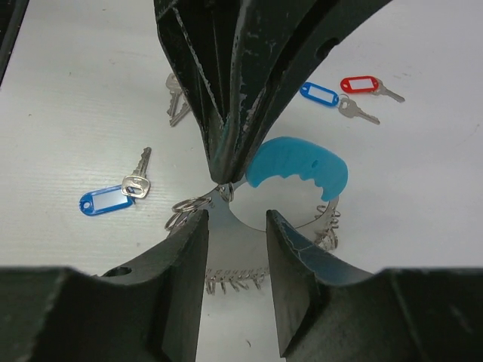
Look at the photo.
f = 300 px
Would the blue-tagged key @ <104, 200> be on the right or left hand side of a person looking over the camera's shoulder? Left.
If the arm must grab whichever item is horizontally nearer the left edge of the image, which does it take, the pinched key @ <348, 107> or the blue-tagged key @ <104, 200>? The blue-tagged key.
